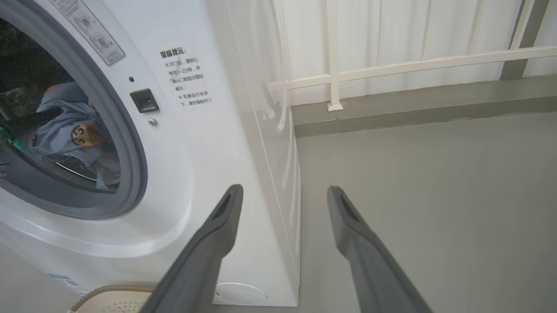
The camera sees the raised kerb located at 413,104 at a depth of 94 cm.
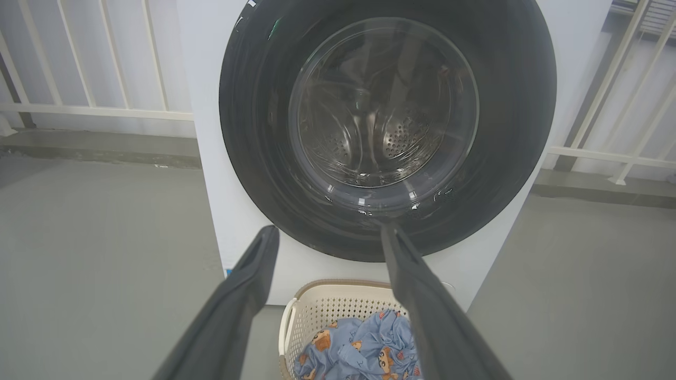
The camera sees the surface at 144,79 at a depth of 105 cm.
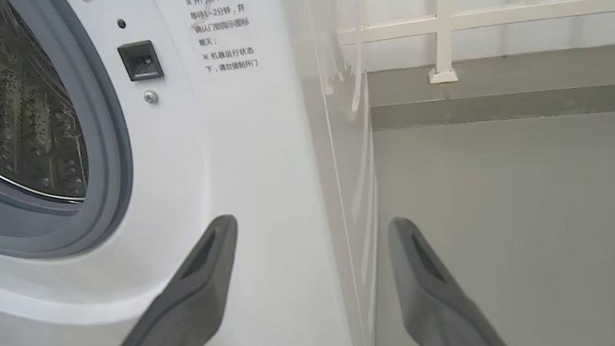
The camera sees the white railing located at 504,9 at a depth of 87 cm.
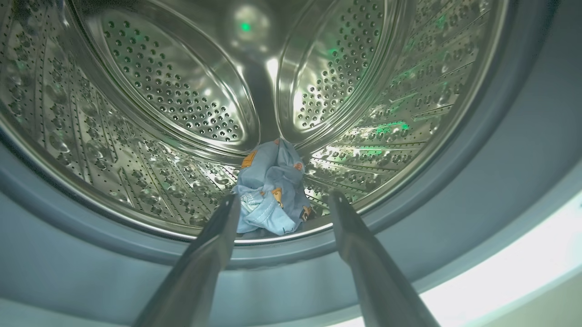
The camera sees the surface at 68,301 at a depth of 12 cm.
